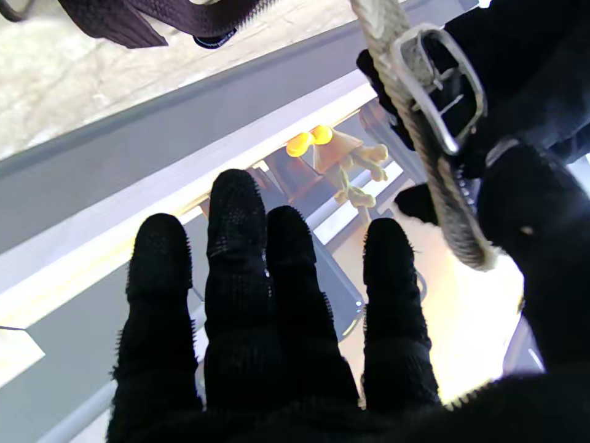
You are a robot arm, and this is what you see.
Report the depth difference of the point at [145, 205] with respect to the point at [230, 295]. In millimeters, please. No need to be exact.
291
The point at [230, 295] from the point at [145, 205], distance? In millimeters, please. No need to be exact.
330
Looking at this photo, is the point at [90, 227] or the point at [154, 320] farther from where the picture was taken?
point at [90, 227]
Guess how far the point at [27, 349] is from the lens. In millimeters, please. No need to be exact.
305
